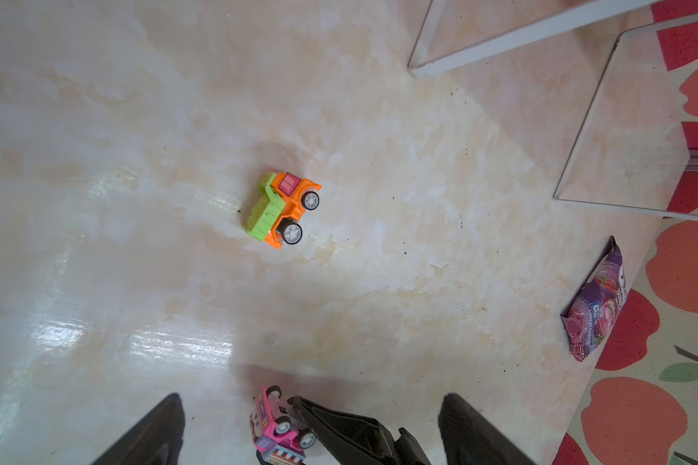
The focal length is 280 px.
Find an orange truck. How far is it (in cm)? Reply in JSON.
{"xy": [287, 192], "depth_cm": 17.1}
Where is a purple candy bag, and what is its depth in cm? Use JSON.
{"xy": [595, 309], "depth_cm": 44.7}
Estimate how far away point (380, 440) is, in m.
0.20
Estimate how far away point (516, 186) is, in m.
0.32
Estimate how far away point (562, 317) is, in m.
0.45
